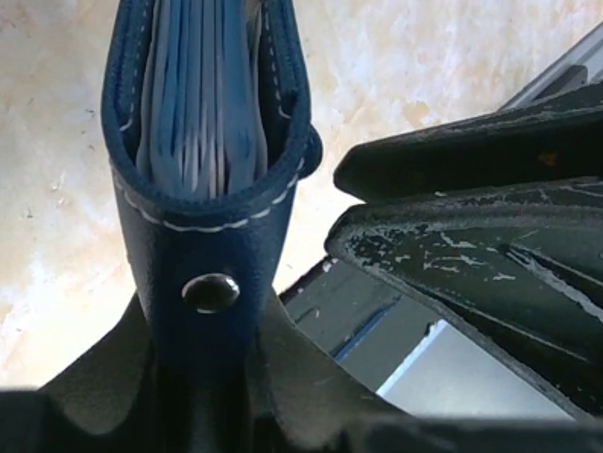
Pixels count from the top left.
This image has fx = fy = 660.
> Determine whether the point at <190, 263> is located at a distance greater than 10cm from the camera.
Nope.
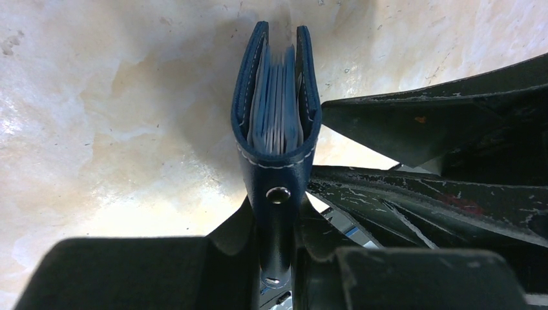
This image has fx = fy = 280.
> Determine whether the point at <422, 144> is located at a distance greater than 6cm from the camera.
Yep.
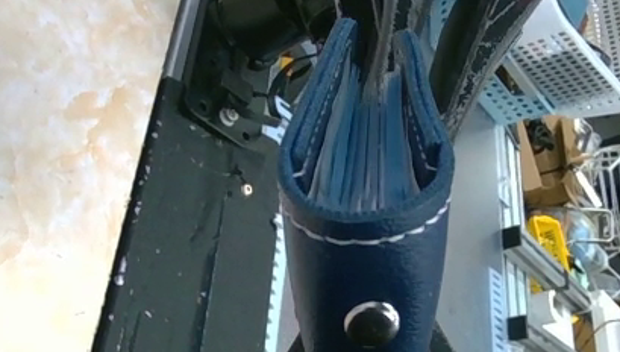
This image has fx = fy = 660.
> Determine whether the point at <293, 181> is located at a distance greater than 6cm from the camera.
Yep.
